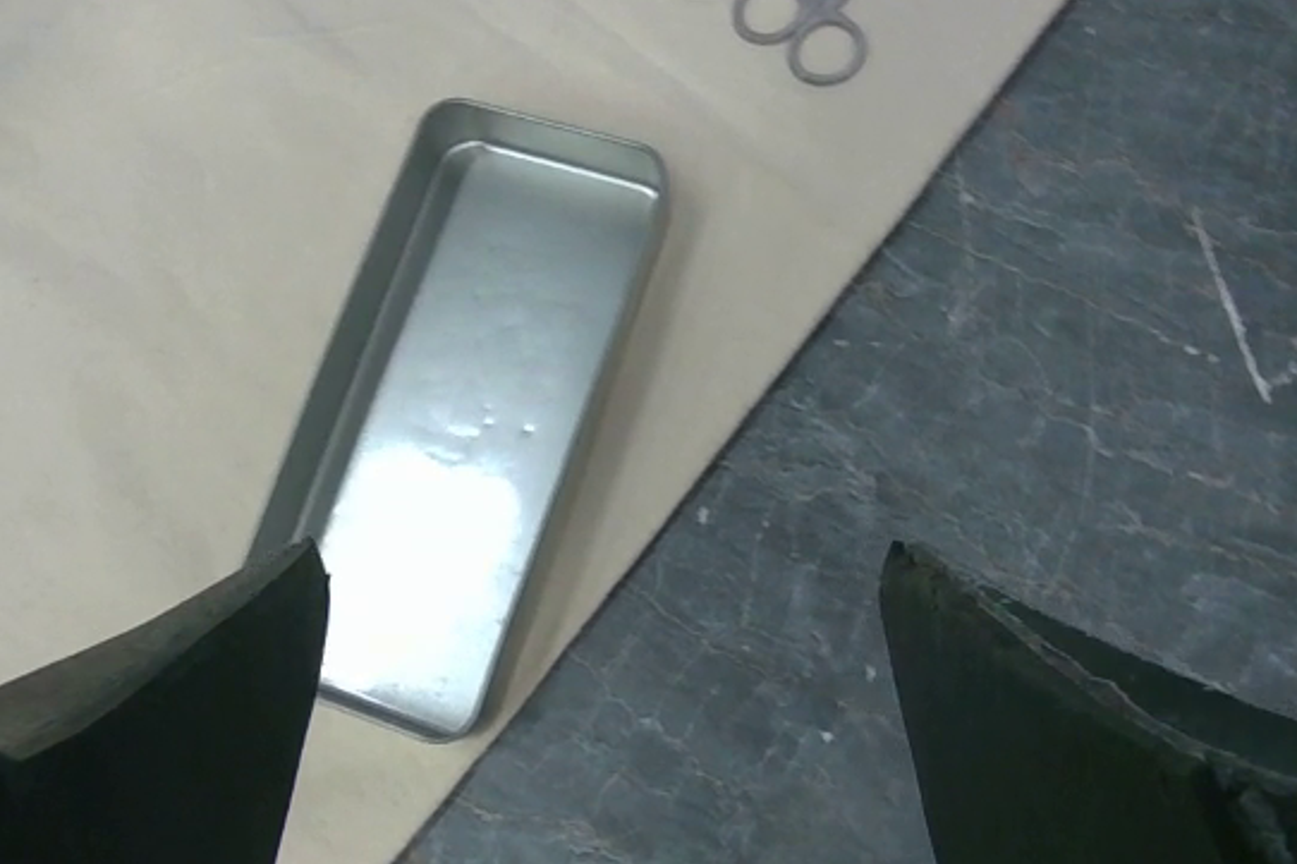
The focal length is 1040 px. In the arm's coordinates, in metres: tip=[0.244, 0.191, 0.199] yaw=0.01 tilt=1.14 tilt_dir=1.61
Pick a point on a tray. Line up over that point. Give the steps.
Tray: pixel (508, 262)
Going straight down, the gripper lands at: (652, 642)
Error right in the image ≈ -0.049 m
Error up in the image ≈ 0.131 m
Image right, in the arm's axes = (cos(yaw), sin(yaw)) = (cos(0.01), sin(0.01)) = (1.000, 0.010)
Image up, in the arm's axes = (-sin(yaw), cos(yaw)) = (-0.010, 1.000)
Move = error right × image right + error up × image up = -0.049 × (1.000, 0.010) + 0.131 × (-0.010, 1.000) = (-0.050, 0.131) m
Target = tip + move = (0.244, 0.191) + (-0.050, 0.131) = (0.194, 0.322) m
Length of the move = √((-0.050)² + 0.131²) = 0.140 m
Lined up before the move (within 0.02 m)? 0.140 ≥ 0.02, so no
